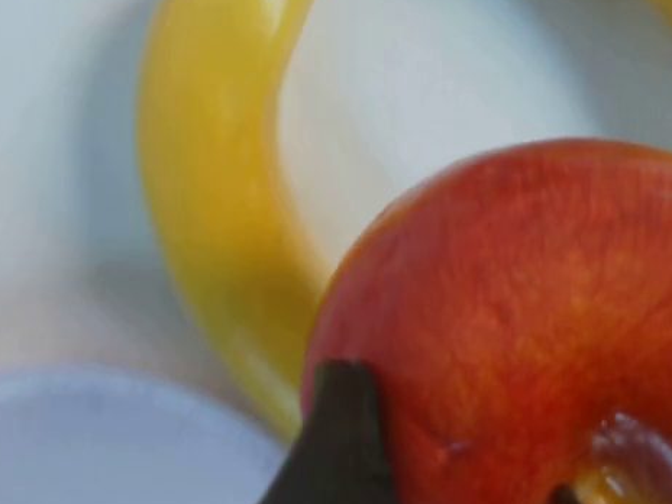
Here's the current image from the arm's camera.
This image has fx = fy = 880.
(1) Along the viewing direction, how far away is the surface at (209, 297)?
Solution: Close to 207 millimeters.
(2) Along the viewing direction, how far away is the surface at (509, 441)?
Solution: Close to 111 millimeters.
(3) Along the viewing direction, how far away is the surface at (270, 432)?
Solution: Close to 254 millimeters.
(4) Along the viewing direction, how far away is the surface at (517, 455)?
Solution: Close to 111 millimeters.
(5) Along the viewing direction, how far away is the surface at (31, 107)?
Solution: Close to 237 millimeters.
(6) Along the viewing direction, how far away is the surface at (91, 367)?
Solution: Close to 252 millimeters.
